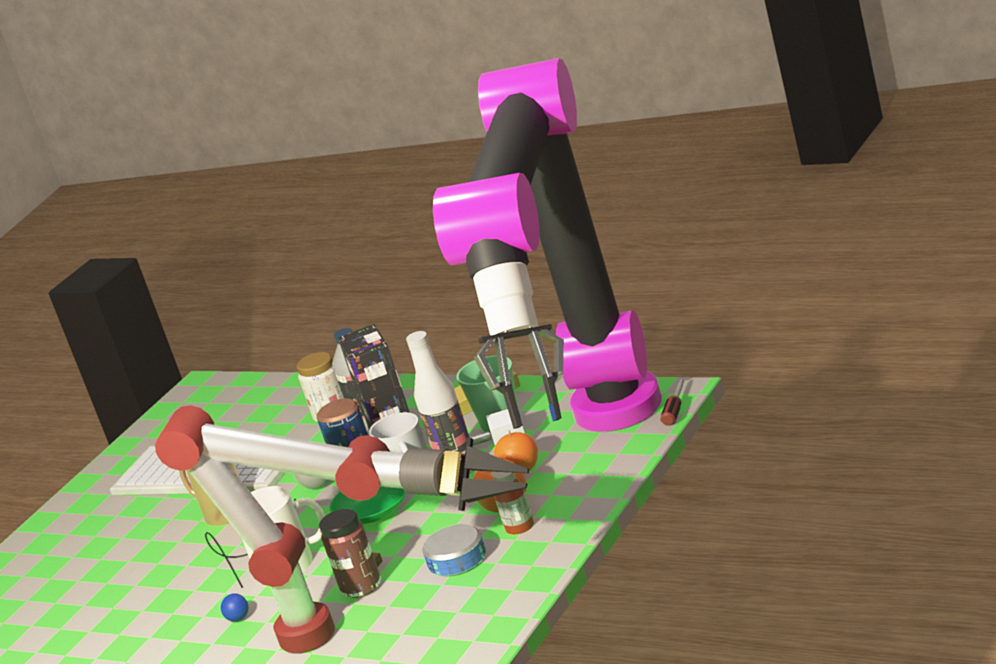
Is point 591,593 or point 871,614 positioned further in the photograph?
point 591,593

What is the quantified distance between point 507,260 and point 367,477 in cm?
33.7

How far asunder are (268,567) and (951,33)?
3604 millimetres

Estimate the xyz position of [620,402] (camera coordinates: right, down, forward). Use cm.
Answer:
(18.3, 10.5, 319.3)

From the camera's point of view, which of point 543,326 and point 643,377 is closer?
point 543,326

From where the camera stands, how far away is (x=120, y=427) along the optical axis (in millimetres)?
4421

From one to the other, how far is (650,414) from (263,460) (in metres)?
0.675

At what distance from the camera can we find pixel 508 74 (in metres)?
2.979

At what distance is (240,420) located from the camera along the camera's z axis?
3570 mm

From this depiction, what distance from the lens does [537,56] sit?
6.358 meters

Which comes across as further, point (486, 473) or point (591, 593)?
point (591, 593)

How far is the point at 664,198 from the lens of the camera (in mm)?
5765

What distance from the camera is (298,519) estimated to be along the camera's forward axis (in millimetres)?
3068

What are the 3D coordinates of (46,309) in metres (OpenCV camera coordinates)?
(-1.325, -0.067, 6.265)

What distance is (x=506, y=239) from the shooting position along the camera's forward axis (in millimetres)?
2767

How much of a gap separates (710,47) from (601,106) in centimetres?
40.4

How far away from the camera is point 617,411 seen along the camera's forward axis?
3176 millimetres
